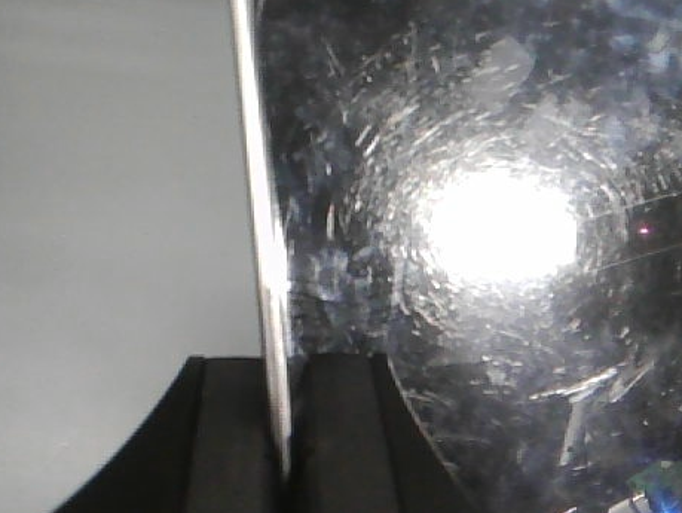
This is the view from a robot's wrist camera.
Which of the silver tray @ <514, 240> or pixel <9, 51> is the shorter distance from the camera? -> The silver tray @ <514, 240>
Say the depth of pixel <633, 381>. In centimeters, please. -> 19.0 cm
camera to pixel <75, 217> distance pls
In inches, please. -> 54.6 in
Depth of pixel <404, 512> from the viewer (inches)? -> 3.3 in
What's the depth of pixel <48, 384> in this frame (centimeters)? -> 117.6 cm
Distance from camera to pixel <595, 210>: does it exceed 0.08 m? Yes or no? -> Yes
